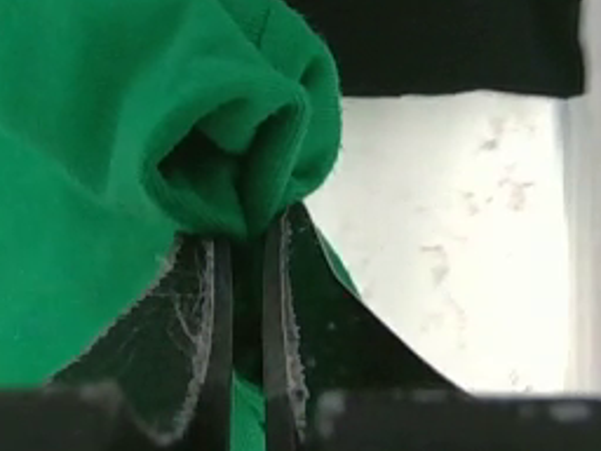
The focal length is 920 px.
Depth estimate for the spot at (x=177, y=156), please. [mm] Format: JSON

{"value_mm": 129}

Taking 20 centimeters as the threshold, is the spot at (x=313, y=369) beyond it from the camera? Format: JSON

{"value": false}

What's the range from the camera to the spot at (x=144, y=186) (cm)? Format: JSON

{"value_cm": 12.5}

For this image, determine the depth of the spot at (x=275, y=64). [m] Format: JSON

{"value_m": 0.133}

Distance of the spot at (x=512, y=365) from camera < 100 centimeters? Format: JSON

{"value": true}

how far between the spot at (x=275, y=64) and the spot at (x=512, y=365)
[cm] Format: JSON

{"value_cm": 35.0}

